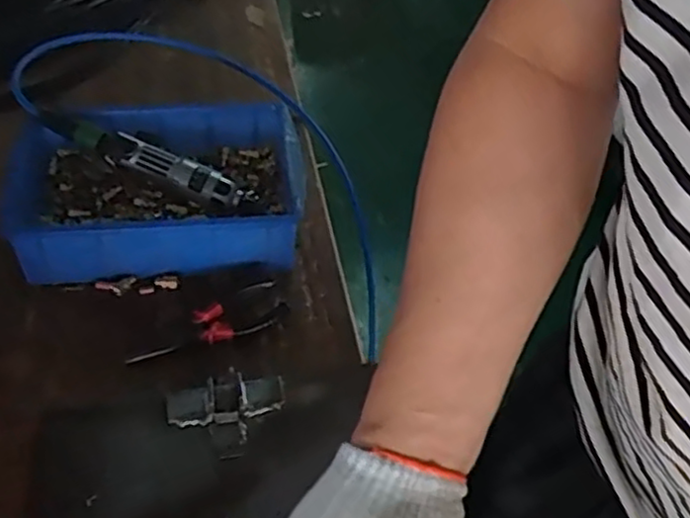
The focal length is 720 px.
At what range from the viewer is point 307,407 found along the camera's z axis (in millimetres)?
619

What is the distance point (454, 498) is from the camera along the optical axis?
0.371 metres

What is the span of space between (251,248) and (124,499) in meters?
0.264

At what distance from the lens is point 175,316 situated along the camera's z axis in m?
0.693

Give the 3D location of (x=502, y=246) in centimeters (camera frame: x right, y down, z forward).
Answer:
(8.2, -0.6, 37.4)

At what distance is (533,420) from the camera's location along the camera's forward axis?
53.7cm

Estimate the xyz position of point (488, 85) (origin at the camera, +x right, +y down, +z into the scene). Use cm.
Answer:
(7.6, -9.2, 37.9)

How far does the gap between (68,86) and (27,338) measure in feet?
1.389

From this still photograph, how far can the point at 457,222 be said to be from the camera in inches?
14.60

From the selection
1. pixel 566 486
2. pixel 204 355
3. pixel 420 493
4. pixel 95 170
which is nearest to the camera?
pixel 420 493

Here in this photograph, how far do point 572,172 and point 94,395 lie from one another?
442 mm

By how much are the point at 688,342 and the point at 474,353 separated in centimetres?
12.8

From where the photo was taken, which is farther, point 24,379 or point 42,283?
point 42,283

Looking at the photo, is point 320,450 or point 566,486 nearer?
point 566,486

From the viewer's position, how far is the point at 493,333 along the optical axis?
0.376 metres

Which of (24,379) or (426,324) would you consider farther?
(24,379)

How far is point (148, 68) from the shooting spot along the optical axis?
99.4 cm

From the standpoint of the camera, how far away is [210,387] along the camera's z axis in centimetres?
62.3

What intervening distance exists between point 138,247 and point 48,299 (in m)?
0.107

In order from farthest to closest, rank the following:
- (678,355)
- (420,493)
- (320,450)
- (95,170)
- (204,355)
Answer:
1. (95,170)
2. (204,355)
3. (320,450)
4. (420,493)
5. (678,355)

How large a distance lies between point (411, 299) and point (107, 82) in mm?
744

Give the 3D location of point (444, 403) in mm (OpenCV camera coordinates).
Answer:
(50, 74, 366)

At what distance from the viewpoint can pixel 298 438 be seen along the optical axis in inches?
23.61
